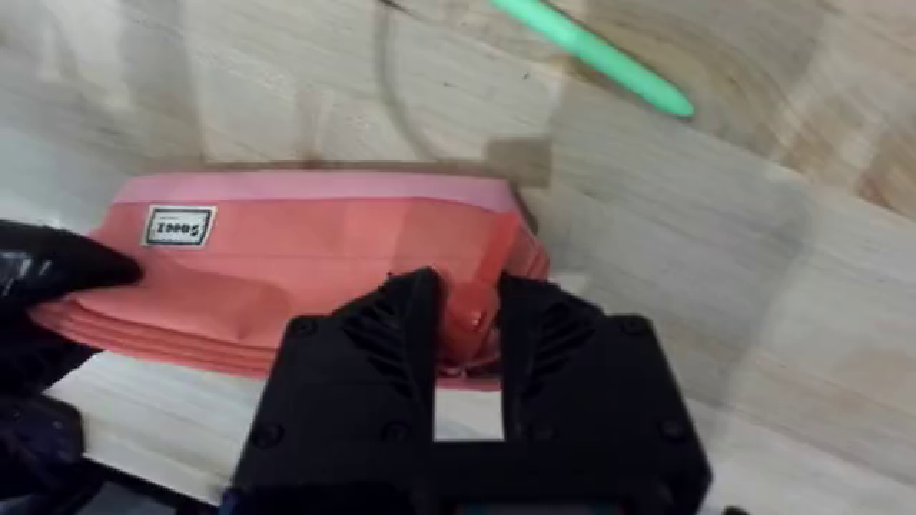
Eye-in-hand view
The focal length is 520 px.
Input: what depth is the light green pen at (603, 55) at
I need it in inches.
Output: about 8.0 in
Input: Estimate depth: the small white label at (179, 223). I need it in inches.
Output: about 9.6 in
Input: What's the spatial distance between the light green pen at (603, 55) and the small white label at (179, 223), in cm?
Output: about 20.2 cm
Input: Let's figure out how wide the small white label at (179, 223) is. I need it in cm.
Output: about 1.9 cm
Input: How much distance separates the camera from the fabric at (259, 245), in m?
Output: about 0.233 m
